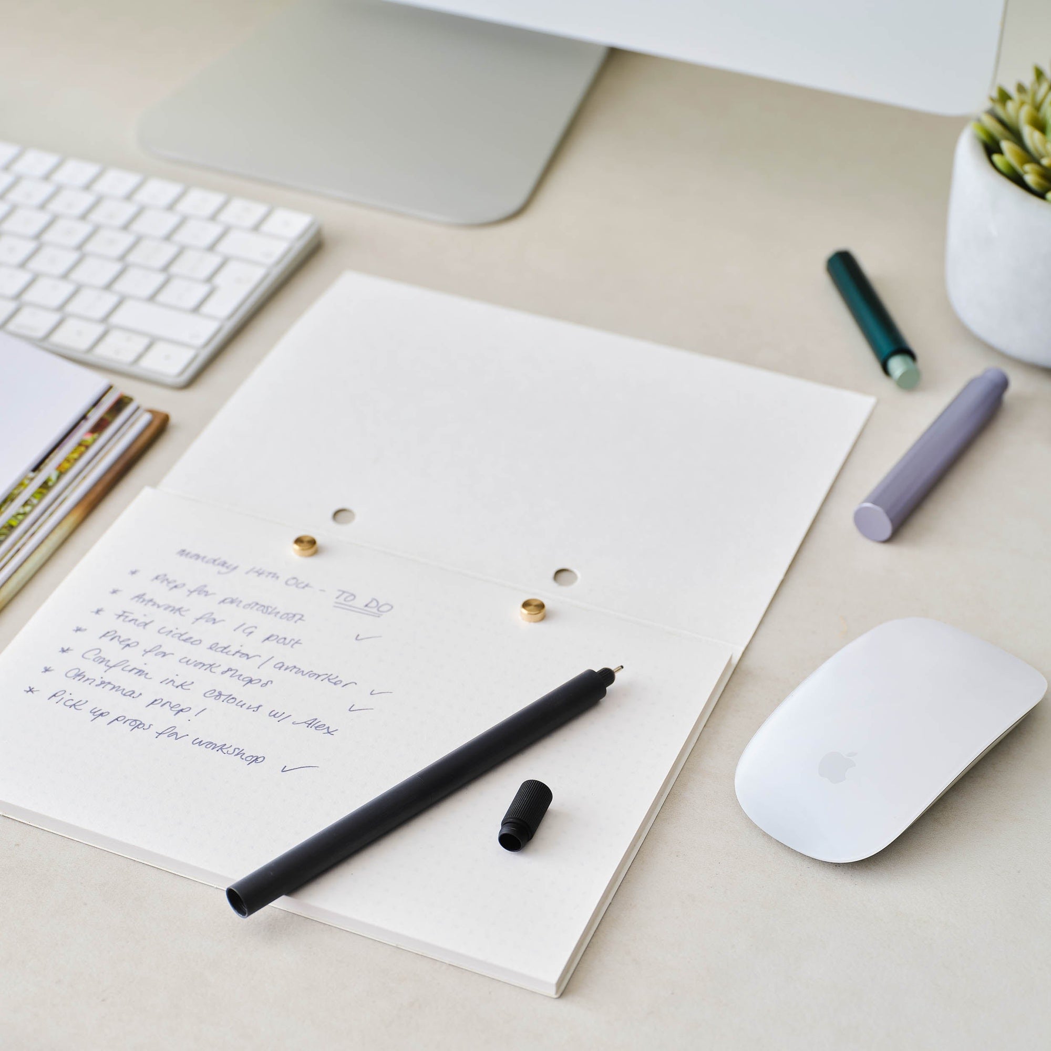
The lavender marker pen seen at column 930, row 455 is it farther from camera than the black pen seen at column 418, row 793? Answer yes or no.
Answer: Yes.
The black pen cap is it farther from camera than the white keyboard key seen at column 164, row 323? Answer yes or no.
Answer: No.
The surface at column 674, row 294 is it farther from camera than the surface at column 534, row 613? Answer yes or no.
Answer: Yes.
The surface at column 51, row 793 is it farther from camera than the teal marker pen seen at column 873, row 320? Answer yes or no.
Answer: No.
